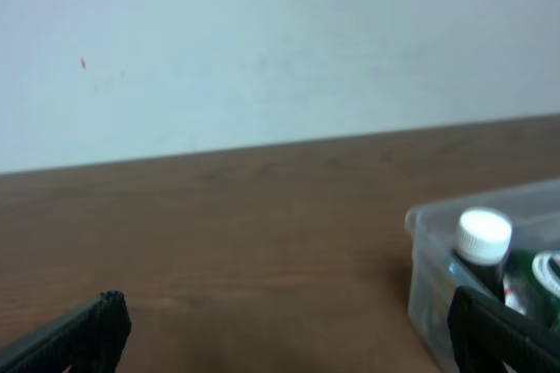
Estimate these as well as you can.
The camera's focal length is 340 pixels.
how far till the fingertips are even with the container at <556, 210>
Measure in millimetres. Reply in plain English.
The forward offset of the container at <556, 210> from the gripper's fingertips along the approach axis is 183 mm.

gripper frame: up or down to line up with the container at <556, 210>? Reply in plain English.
For pointing at the container at <556, 210>, the required vertical shift in the end effector's frame is down.

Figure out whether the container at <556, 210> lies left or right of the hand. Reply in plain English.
From the hand's current position, the container at <556, 210> is to the right.

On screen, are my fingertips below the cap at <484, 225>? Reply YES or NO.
YES.

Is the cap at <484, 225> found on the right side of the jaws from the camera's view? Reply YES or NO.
YES

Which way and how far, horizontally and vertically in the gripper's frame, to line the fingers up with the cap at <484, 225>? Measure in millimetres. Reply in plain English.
Aligning the claw with the cap at <484, 225> in the gripper frame takes 128 mm to the right and 42 mm down.

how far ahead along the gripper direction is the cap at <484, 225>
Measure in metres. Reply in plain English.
The along-axis distance from the fingertips to the cap at <484, 225> works out to 0.11 m.

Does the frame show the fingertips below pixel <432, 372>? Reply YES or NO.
NO.

